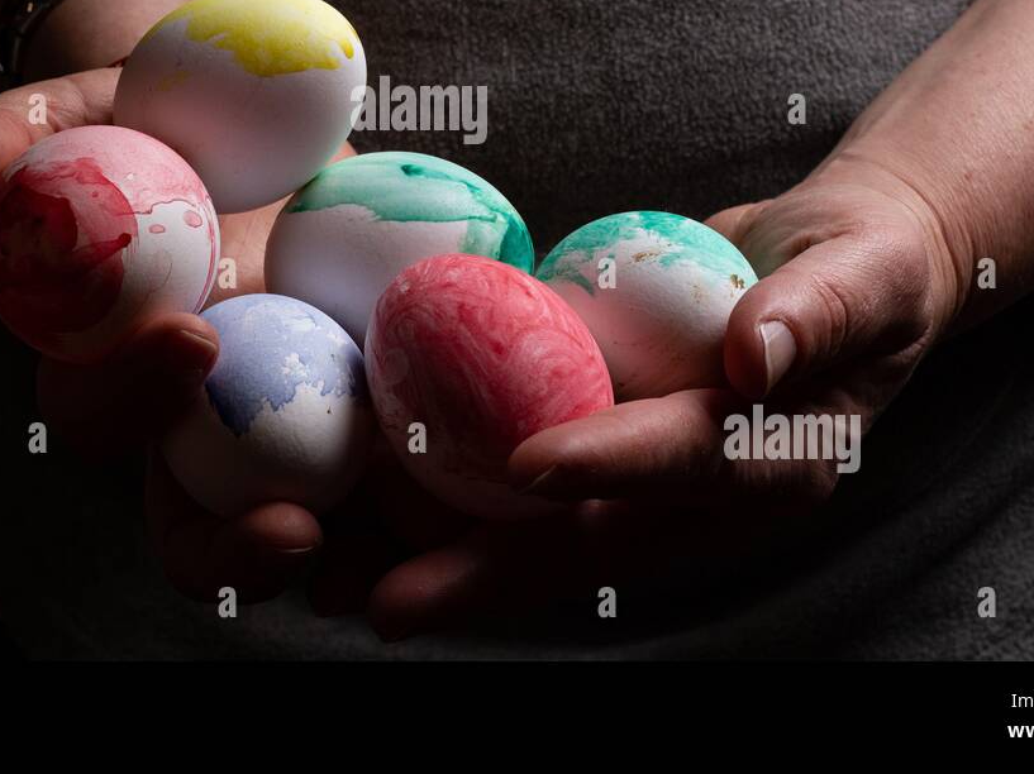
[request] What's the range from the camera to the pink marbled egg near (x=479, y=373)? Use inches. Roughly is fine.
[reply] 17in, roughly.
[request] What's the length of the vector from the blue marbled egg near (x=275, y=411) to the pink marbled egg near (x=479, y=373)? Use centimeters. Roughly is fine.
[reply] It comes to 4cm.
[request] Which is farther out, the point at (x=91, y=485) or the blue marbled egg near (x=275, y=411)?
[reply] The point at (x=91, y=485), I'd say.
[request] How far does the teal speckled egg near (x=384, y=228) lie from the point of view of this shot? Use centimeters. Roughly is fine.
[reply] The teal speckled egg near (x=384, y=228) sits about 47cm away.
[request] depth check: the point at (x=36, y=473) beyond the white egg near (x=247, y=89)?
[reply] Yes
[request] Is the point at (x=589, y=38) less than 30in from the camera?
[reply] Yes
